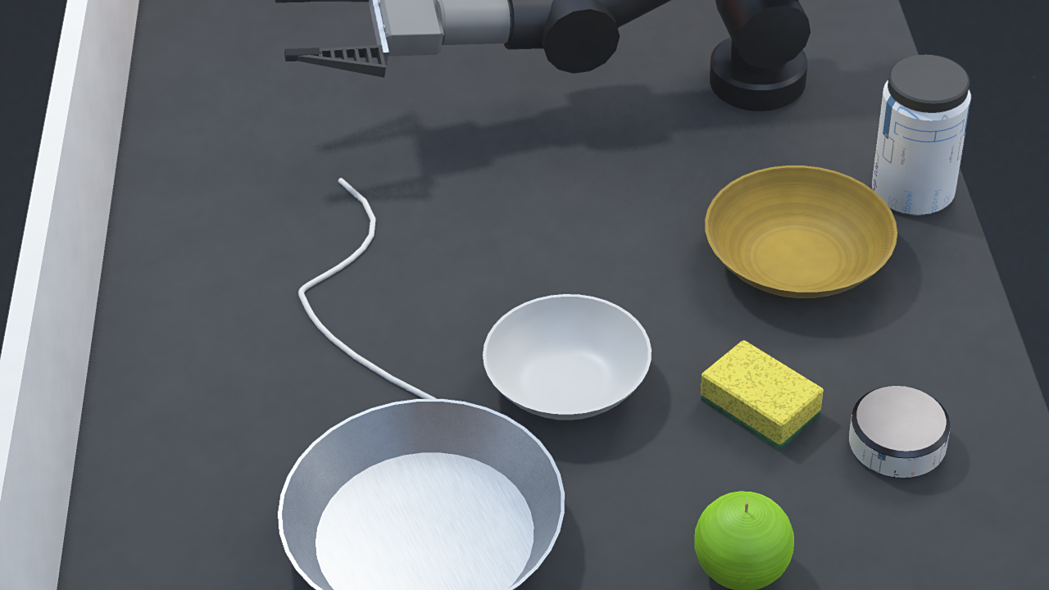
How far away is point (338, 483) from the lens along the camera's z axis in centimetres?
165.2

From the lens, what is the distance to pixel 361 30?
2152 millimetres

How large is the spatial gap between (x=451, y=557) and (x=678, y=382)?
0.286 metres

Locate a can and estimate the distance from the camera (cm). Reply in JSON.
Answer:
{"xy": [899, 432], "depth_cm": 163.9}

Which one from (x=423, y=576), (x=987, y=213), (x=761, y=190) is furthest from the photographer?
(x=987, y=213)

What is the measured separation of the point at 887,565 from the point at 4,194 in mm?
2230

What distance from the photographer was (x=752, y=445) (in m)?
1.680

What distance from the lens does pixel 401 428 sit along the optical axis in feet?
5.490

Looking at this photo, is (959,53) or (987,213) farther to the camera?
(959,53)

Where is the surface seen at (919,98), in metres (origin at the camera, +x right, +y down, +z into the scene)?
(0.375, -0.186, 1.797)

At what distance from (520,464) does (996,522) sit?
0.408 meters

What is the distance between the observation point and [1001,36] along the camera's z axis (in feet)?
11.936

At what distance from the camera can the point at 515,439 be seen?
1647mm

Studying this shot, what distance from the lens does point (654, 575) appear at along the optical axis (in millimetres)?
1579

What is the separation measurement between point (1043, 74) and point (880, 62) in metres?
1.590

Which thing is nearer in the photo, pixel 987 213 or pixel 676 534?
pixel 676 534

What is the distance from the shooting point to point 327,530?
162.0cm

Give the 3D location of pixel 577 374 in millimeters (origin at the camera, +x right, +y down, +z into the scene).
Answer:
(49, 74, 1744)
